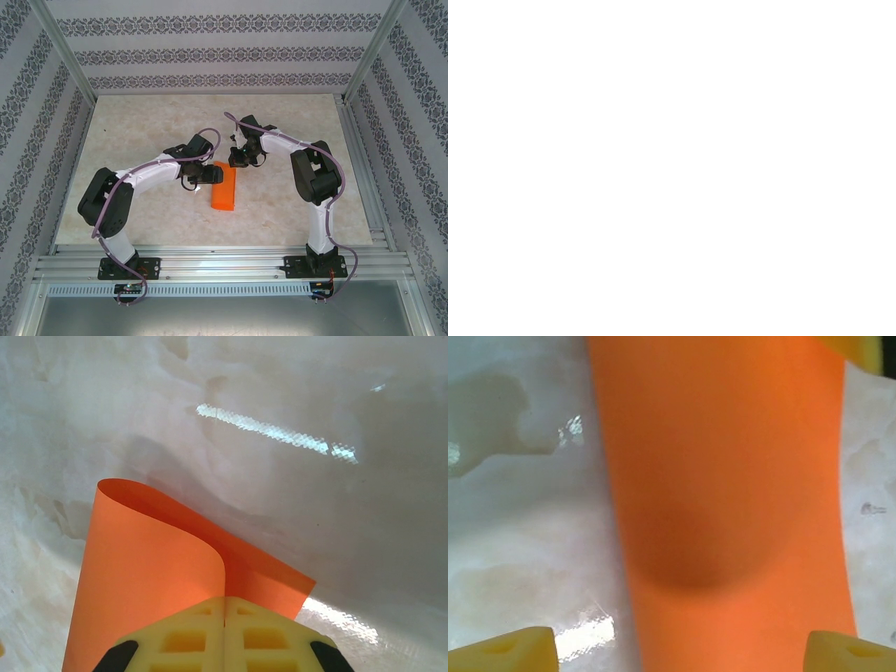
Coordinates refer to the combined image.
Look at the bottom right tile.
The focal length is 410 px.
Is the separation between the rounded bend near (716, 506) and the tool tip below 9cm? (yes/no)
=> yes
